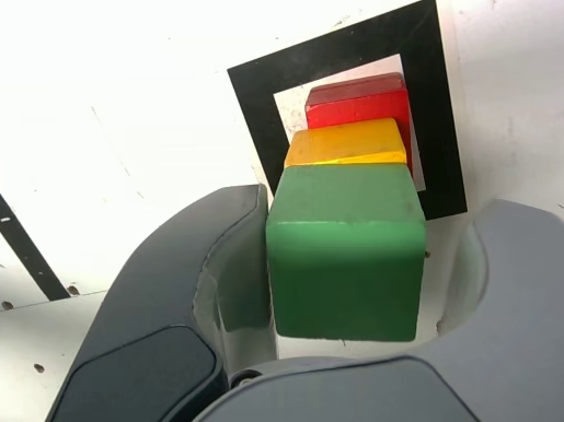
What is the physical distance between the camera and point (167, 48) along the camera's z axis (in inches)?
8.28

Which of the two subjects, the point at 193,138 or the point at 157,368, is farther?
the point at 193,138

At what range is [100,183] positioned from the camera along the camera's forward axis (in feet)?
0.822

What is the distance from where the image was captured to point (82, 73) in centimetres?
22.2

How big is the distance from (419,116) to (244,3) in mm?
97

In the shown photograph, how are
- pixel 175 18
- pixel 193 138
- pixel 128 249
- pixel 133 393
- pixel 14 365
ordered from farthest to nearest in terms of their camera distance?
1. pixel 14 365
2. pixel 128 249
3. pixel 193 138
4. pixel 175 18
5. pixel 133 393

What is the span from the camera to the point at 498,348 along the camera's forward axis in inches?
2.46

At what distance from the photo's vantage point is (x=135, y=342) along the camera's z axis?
0.071 metres

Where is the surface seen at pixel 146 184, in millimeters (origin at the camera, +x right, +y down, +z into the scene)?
(-79, -16, 247)

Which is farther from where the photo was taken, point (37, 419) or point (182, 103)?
point (37, 419)

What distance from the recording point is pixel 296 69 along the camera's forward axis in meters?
0.207

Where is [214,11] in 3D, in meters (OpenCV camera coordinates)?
(-0.032, -0.093, 0.200)

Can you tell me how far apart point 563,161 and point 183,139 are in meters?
0.190

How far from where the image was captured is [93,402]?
2.44 inches

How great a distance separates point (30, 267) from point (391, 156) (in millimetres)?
269

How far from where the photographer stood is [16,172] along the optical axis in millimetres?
255

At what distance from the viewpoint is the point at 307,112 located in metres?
0.174

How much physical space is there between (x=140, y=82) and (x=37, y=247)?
0.144 m

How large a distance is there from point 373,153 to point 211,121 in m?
0.116

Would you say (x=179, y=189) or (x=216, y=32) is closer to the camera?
(x=216, y=32)

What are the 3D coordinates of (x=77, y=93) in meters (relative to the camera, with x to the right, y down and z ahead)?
(-0.110, -0.063, 0.227)

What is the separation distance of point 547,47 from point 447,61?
4.0 centimetres

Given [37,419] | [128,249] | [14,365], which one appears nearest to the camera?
[128,249]
